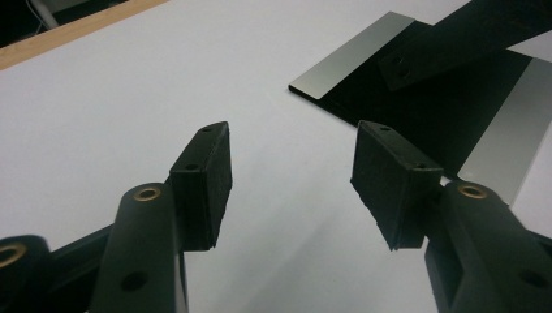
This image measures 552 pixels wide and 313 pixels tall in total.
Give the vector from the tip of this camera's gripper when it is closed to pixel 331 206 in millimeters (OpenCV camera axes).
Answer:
(27, 33, 53)

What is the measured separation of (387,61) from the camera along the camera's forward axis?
0.753 feet

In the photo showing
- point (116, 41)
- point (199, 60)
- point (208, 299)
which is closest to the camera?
point (208, 299)

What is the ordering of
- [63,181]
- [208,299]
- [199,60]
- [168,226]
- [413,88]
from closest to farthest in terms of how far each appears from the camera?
[168,226]
[208,299]
[63,181]
[413,88]
[199,60]

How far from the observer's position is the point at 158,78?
241mm

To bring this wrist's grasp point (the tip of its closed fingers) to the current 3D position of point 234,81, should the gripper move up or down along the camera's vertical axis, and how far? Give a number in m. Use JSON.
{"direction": "up", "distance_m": 0.058}

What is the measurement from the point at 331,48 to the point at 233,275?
21.3 centimetres

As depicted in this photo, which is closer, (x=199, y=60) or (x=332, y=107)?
(x=332, y=107)

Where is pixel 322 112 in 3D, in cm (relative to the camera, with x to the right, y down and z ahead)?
(3.4, -3.2, 20.9)

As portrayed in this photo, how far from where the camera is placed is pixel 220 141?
0.315ft

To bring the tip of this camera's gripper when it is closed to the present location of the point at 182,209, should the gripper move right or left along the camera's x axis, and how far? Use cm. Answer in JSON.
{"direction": "left", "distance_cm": 3.1}

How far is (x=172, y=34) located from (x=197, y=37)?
0.027 meters

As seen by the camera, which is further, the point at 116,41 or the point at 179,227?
the point at 116,41

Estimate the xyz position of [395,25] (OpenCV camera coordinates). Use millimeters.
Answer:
(118, -130, 279)

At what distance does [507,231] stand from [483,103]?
0.604ft

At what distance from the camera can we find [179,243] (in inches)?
2.60

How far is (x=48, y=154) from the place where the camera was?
0.191m

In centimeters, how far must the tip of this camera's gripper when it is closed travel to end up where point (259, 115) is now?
10.6

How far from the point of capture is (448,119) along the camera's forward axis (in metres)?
0.195

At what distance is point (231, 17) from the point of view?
0.305 m

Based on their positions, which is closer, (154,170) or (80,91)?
(154,170)

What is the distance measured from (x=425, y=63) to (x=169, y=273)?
8.64 inches

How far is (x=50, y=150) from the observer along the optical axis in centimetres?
19.3

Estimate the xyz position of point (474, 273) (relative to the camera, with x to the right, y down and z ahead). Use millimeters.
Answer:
(39, 23, 55)

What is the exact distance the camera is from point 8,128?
207 millimetres

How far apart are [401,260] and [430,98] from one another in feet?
0.419

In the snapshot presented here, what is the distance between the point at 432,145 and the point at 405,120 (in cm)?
2.5
